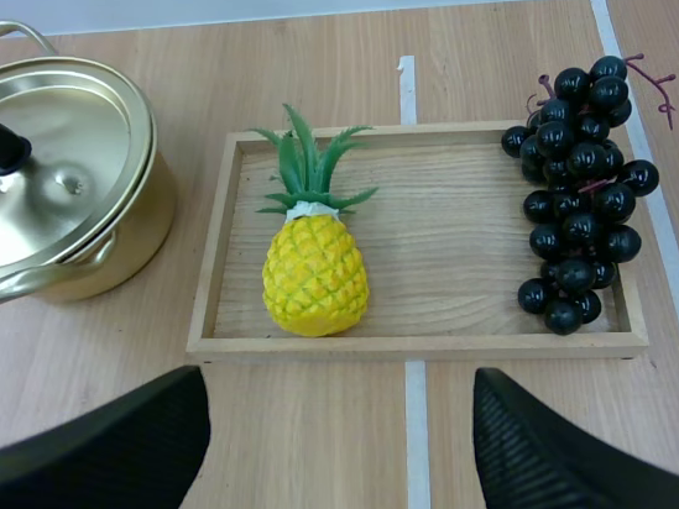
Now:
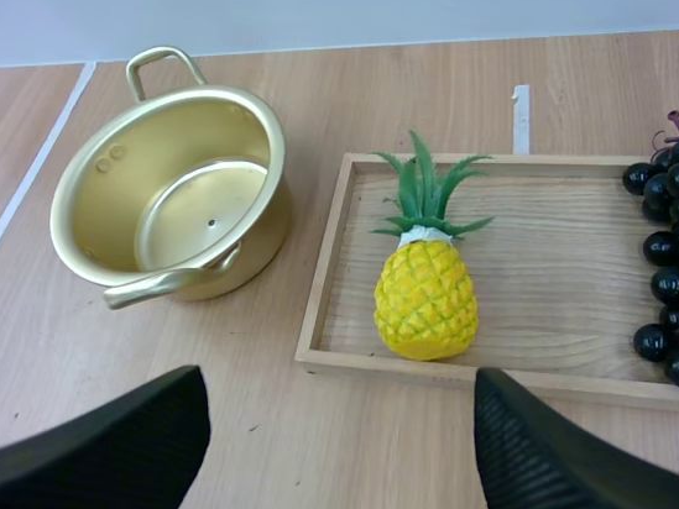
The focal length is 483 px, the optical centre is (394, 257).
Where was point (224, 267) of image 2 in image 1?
[98, 261]
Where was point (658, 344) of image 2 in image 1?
[539, 297]
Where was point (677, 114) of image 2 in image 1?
[546, 78]
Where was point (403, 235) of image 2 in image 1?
[289, 212]
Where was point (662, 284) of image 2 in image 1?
[538, 241]
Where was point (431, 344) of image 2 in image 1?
[319, 318]
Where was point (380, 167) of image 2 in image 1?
[265, 145]
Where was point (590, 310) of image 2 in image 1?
[479, 272]
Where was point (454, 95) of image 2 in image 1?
[340, 69]
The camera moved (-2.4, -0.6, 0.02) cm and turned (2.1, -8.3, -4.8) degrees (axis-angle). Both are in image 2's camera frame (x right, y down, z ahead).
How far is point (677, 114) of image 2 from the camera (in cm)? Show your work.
Match in image 1: (546, 78)
Lens distortion: small
With the camera's turn undone = (546, 78) rotated by (-2.1, 8.3, 4.8) degrees = (639, 105)
Shift in x = 639 − 677 = -38 px
Pixels from centre = 639 − 394 = 245 px
Depth = (focal length × move right − pixels from centre × move ahead) ÷ shift = (483 × (-2.4) − 245 × 0.02) ÷ (-38) = (-1159.2 − 4.9) ÷ (-38) = -1164.1 ÷ (-38) = 30.6 cm
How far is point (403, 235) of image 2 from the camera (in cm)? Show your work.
Match in image 1: (289, 212)
Lens distortion: small
With the camera's turn undone = (289, 212) rotated by (-2.1, 8.3, 4.8) degrees = (364, 225)
Shift in x = 364 − 403 = -39 px
Pixels from centre = 364 − 394 = -30 px
Depth = (focal length × move right − pixels from centre × move ahead) ÷ shift = (483 × (-2.4) − (-30) × 0.02) ÷ (-39) = (-1159.2 − (-0.6)) ÷ (-39) = -1158.6 ÷ (-39) = 29.7 cm
